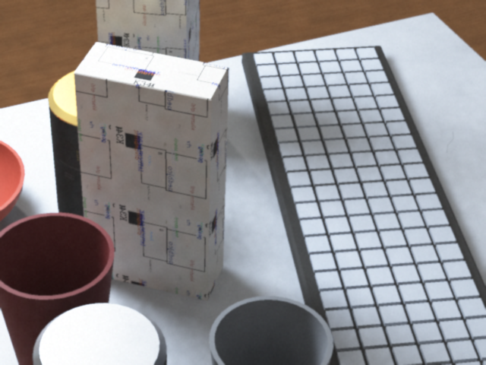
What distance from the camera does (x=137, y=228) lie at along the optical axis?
800 millimetres

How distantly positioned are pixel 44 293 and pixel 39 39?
160.2 cm

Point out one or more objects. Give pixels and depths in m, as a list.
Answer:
- box (155, 164): 0.759 m

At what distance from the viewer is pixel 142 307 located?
0.819 meters

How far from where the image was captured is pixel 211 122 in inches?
28.58

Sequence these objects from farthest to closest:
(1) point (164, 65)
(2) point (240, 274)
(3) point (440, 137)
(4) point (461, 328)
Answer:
(3) point (440, 137) → (2) point (240, 274) → (4) point (461, 328) → (1) point (164, 65)

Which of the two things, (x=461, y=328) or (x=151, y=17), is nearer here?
(x=461, y=328)

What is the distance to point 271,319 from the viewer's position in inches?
27.36

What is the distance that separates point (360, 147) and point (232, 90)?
14.5 centimetres

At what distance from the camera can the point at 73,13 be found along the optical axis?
94.22 inches

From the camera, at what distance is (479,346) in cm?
77.8

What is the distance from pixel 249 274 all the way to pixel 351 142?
16.4 centimetres

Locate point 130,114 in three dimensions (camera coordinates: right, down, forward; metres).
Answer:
(-0.072, -0.043, 0.739)

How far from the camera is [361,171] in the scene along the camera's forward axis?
36.18 inches

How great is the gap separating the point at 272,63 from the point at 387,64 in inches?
4.10

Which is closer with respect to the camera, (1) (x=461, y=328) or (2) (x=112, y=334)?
(2) (x=112, y=334)

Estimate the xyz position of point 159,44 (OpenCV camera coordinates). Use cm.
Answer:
(-6.4, -10.5, 88.7)

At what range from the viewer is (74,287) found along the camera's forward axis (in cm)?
77.3
